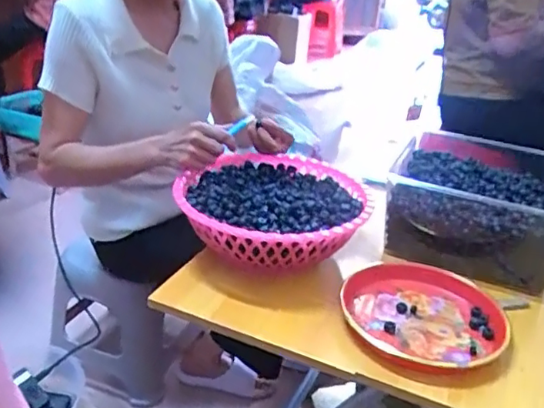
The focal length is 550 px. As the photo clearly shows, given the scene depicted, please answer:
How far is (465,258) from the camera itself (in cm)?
87.8

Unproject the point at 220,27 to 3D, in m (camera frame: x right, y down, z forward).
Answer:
(-0.100, -0.343, 1.072)

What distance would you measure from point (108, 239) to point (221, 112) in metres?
0.360

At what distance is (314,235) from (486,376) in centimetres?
26.8

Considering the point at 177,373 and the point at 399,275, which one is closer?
the point at 399,275

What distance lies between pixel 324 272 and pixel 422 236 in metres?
0.185

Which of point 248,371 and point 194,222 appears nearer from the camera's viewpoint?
point 194,222

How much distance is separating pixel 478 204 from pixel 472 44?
0.893 metres

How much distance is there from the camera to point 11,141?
2.204m

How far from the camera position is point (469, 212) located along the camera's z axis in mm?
852

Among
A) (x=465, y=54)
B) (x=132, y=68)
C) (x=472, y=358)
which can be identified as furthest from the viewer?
(x=465, y=54)

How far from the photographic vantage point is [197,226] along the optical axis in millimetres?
792

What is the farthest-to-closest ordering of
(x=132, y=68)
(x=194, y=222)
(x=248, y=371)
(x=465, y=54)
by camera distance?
1. (x=465, y=54)
2. (x=248, y=371)
3. (x=132, y=68)
4. (x=194, y=222)

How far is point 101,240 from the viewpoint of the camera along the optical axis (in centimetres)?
107.0

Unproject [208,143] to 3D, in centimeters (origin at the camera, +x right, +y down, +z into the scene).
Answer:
(-10.0, -9.4, 86.1)

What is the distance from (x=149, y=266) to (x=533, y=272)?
2.157 feet

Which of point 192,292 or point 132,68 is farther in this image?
point 132,68

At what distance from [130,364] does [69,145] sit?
0.637m

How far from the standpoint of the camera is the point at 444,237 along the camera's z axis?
2.912 feet

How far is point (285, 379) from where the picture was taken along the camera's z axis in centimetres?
130.3

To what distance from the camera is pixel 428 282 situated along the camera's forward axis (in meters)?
0.830

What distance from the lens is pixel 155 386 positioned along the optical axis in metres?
1.297

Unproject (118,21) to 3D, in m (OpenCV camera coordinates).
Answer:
(-0.253, -0.300, 0.912)
